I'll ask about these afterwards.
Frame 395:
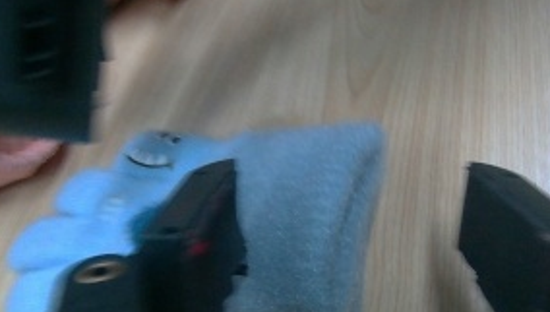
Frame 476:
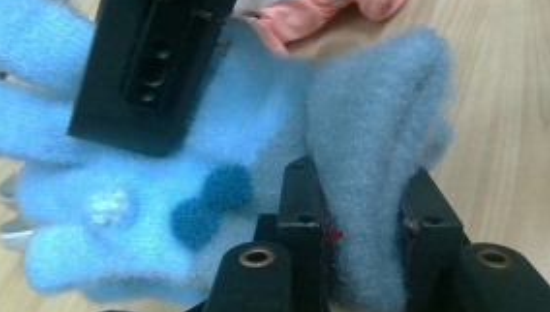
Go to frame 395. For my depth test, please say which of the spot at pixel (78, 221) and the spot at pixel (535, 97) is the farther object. the spot at pixel (78, 221)
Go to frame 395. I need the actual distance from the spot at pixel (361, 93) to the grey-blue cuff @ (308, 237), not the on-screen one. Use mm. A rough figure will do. about 66 millimetres
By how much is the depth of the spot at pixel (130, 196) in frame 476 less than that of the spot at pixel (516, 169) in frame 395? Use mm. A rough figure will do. 20 millimetres
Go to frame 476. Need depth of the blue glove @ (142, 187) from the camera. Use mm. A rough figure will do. about 101 millimetres
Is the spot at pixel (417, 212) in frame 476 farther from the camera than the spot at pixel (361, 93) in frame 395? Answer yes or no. no
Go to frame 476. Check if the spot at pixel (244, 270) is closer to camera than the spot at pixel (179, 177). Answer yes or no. yes
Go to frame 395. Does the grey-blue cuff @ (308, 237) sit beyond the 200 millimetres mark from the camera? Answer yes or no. no
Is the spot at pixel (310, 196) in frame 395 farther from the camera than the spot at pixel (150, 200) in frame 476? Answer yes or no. yes
